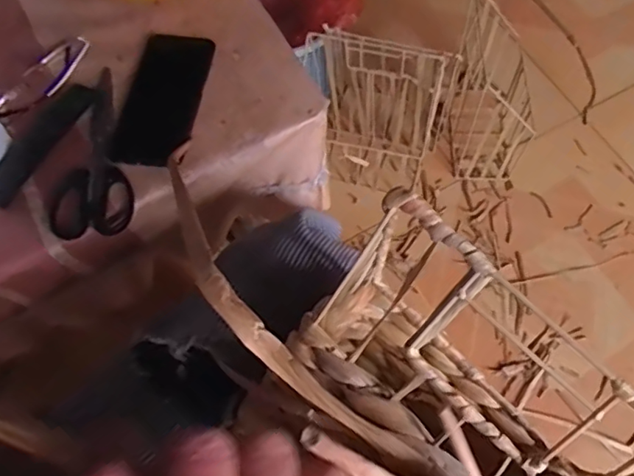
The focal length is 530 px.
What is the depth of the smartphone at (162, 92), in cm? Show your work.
Edge pixels: (181, 35), (143, 166)
True size across the line of sight ≈ 14.6 cm
Size in pixels = √((181 - 143)² + (166 - 35)²) = 136 px
Distance = focal length × true size / size in pixels = 530 × 14.6 / 136 = 56.9 cm
